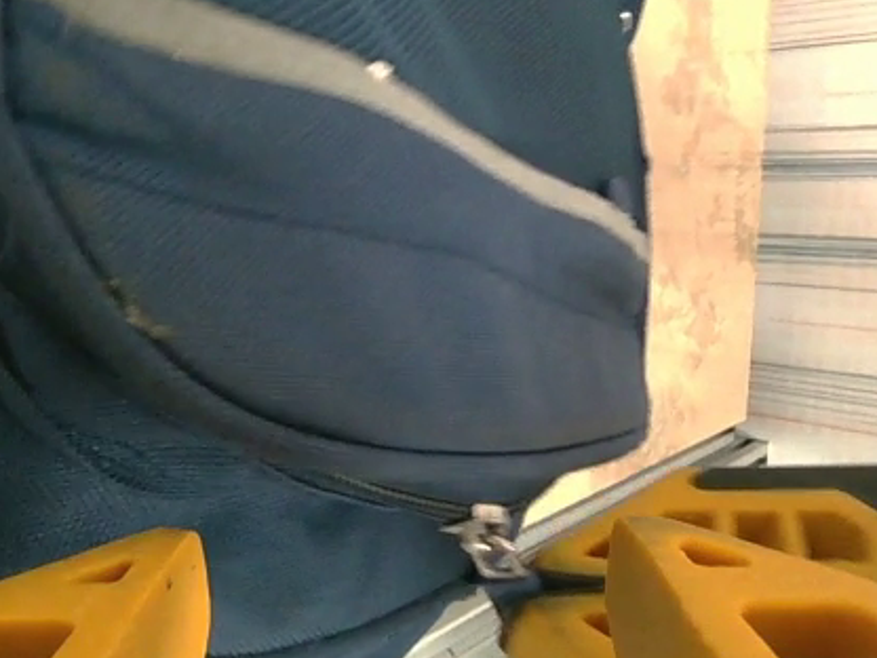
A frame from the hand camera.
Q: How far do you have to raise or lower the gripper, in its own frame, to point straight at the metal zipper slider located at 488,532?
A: down 2.9 cm
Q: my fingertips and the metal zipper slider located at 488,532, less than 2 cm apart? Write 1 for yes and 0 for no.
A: 0
